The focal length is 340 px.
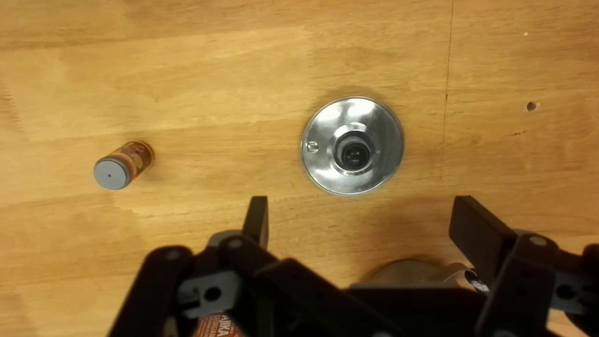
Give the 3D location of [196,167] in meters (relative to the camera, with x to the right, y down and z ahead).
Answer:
(-0.099, -0.002, 0.327)

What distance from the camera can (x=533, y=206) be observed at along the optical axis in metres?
0.347

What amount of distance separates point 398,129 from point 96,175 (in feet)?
0.845

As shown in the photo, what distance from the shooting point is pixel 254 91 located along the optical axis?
30.3 cm

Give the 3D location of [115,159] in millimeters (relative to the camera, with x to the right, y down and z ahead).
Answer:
(-146, -8, 272)

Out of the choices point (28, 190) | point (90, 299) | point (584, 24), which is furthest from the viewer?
point (90, 299)

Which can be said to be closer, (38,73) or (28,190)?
(38,73)

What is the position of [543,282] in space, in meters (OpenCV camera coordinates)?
(0.063, 0.029, 0.089)

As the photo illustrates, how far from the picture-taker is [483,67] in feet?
0.979

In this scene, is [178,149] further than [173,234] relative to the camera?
No

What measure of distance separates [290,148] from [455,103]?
15.4cm

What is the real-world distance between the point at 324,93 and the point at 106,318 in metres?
0.345

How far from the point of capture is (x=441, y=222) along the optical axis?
352mm

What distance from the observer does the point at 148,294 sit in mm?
89

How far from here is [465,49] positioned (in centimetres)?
29.3

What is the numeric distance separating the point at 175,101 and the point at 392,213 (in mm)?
234

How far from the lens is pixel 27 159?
32.2 centimetres

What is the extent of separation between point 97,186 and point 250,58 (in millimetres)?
193

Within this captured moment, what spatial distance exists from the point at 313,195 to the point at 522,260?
24.5 cm

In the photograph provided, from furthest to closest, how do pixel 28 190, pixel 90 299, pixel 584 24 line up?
pixel 90 299, pixel 28 190, pixel 584 24

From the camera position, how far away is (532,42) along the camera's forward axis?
292mm

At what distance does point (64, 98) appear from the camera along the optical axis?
0.997ft
